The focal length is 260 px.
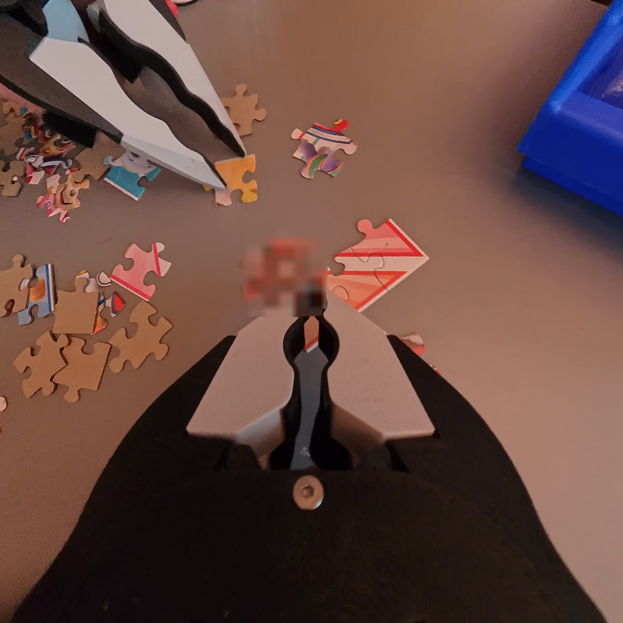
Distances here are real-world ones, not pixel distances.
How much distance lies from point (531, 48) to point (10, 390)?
45.2cm

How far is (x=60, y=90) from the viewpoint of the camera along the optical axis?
0.427ft

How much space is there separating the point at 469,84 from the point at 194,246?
23.0cm

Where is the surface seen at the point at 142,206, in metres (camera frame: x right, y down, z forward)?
(-0.137, -0.085, 0.211)

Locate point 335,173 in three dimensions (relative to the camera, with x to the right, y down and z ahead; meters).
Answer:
(0.017, -0.100, 0.190)

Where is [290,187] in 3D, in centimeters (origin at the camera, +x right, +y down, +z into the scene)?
(-1.6, -9.2, 19.4)

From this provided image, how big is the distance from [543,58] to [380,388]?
265 mm

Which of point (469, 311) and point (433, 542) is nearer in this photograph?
point (433, 542)

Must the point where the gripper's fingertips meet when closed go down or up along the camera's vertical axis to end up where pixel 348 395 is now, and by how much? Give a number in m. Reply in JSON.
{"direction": "down", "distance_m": 0.038}

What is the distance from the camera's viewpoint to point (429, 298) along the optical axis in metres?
0.162

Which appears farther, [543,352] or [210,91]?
[210,91]

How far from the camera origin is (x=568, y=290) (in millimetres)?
151

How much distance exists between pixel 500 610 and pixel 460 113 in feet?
0.808

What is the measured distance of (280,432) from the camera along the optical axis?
72 millimetres

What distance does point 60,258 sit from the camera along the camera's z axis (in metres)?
0.214

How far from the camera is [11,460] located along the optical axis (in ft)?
0.600

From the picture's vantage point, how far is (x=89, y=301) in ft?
0.646

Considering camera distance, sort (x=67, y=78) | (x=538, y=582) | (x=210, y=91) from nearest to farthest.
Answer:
(x=538, y=582)
(x=67, y=78)
(x=210, y=91)

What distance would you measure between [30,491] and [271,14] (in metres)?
0.417

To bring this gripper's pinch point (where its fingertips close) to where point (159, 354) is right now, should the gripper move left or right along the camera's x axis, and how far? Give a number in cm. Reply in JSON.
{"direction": "left", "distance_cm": 10.6}

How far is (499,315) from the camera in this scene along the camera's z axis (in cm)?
15.4

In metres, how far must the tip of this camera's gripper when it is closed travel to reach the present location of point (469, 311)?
0.096

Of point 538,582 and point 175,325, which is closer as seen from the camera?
point 538,582

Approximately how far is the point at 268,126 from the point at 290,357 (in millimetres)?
198

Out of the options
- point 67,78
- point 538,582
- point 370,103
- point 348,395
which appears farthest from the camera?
point 370,103

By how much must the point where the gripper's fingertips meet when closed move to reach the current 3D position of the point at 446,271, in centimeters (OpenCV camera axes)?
(8.4, -1.0, 1.1)

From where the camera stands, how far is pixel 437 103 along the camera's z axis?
0.616 ft
